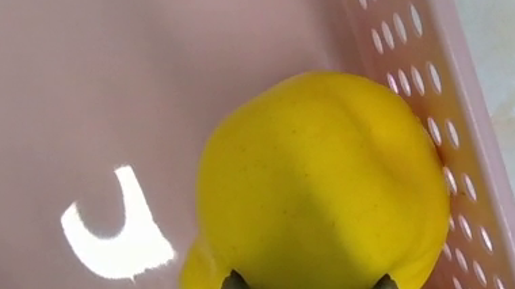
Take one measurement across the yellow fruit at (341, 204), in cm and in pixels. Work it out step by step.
Actual size ≈ 6.4 cm
Opposite edges: (197, 185), (447, 219)
Size in pixels = √((447 − 197)² + (219 − 185)²) = 252 px
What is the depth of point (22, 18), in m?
0.201
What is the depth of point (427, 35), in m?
0.142
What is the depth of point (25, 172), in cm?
21.1
